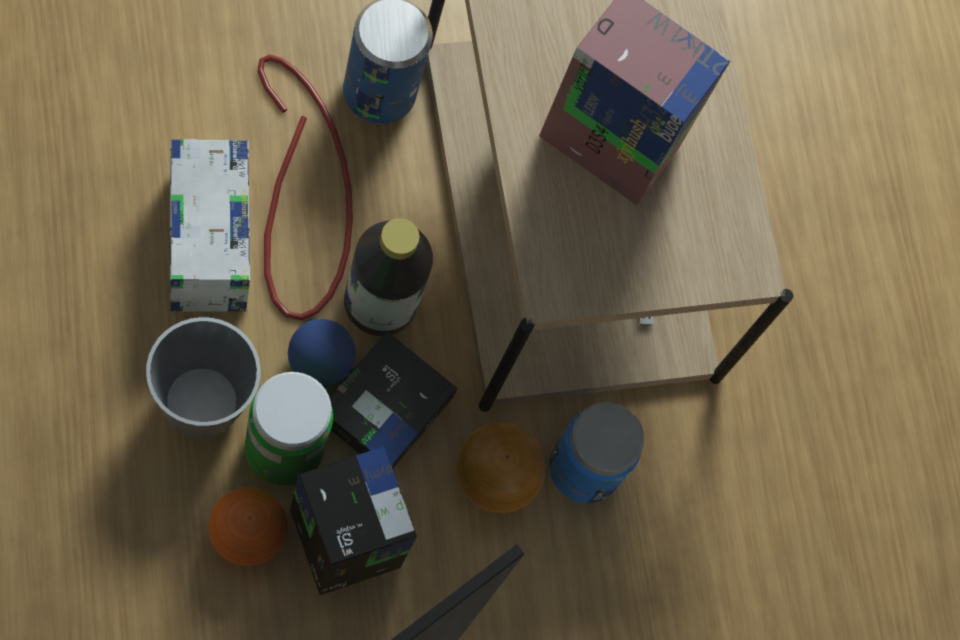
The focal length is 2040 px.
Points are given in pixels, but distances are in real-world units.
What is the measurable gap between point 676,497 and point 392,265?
0.33 meters

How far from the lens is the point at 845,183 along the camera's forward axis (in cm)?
186.1

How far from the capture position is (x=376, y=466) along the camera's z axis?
1587mm

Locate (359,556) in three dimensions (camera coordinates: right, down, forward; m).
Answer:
(-0.093, 0.182, 1.565)

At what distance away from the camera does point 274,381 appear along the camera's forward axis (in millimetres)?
1597

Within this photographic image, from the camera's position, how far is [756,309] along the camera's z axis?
180.7 cm

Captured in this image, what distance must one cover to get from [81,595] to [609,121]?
57.2 centimetres

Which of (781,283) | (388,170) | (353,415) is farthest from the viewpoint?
(388,170)

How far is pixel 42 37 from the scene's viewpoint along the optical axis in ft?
5.88

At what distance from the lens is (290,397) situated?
159.5 cm

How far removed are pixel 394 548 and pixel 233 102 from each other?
0.45 metres

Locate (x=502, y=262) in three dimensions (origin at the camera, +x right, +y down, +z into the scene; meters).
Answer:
(0.020, -0.050, 1.769)

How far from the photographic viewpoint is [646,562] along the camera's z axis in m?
1.72

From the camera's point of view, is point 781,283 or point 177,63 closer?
point 781,283

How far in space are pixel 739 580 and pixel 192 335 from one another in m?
0.50

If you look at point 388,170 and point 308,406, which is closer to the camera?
point 308,406

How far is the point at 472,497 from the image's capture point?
167.2cm
